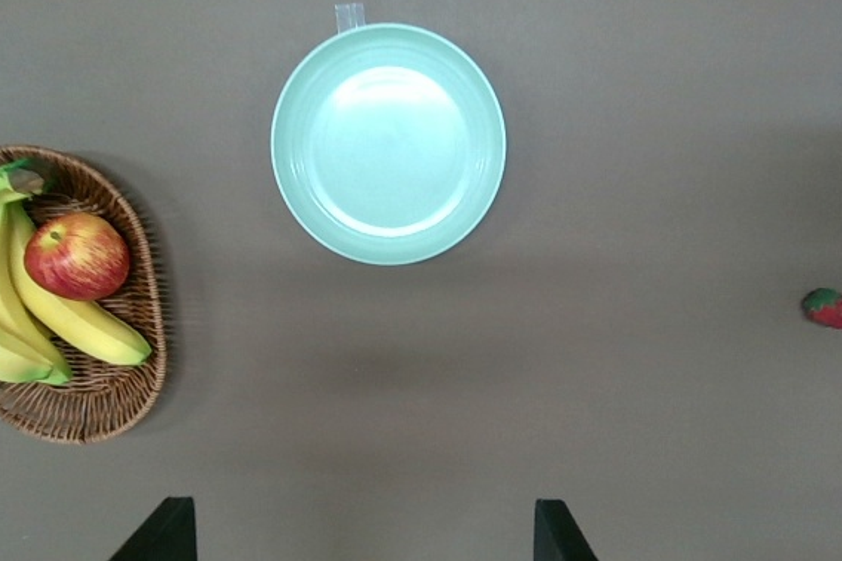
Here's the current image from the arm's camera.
So how far away from us is the pale green plate at pixel 389,141 in this picture in mm? Digits only.
499
Width across the pale green plate at pixel 389,141, please. (in mm) Digits only.
200
What's farther from the viewpoint: the red apple at pixel 77,254 or the wicker basket at pixel 103,407?
wicker basket
